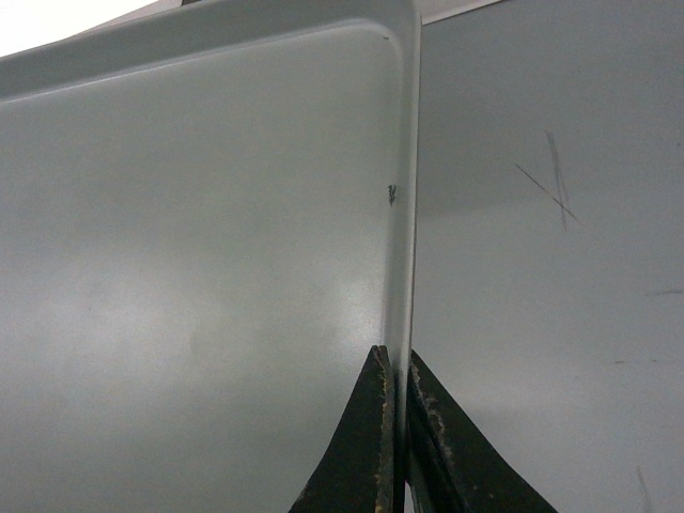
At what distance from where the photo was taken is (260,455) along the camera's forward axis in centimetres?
10.6

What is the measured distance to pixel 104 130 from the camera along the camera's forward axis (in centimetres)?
17.8

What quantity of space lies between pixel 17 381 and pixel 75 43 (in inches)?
5.34

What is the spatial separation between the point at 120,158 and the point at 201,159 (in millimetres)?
40

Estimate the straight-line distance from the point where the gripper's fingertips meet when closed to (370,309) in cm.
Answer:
1.6

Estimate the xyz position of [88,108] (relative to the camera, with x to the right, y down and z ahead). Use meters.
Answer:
(-0.114, -0.067, 0.185)

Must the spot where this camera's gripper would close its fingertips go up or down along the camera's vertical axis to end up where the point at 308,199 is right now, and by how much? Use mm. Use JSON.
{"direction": "up", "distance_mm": 43}

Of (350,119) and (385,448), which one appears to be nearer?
(385,448)

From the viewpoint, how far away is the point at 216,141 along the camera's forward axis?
156 millimetres

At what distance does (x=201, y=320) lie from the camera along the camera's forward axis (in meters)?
0.13

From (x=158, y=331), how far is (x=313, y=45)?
0.379 feet

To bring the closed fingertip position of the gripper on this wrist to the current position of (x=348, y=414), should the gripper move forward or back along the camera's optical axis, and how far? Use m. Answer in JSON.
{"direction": "back", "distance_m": 0.026}

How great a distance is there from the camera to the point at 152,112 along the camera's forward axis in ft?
0.57

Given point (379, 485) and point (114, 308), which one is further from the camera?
point (114, 308)

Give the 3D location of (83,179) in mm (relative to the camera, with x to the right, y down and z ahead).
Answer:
(-106, -34, 170)

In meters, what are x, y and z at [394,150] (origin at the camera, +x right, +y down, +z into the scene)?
(0.013, -0.033, 0.126)

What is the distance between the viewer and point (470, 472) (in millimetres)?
65

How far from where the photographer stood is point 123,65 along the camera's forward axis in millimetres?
184

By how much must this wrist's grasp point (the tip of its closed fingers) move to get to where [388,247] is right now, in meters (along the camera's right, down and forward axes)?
(0.001, -0.027, 0.016)

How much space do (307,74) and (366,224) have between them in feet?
0.23

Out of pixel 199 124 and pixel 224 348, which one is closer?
pixel 224 348

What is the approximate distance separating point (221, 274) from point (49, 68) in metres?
0.14

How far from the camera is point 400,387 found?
88 mm

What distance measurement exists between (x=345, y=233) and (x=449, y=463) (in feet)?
0.23

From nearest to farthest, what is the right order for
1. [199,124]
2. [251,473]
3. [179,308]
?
[251,473] < [179,308] < [199,124]

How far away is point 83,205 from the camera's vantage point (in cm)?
16.2

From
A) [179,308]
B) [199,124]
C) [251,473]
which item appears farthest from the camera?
[199,124]
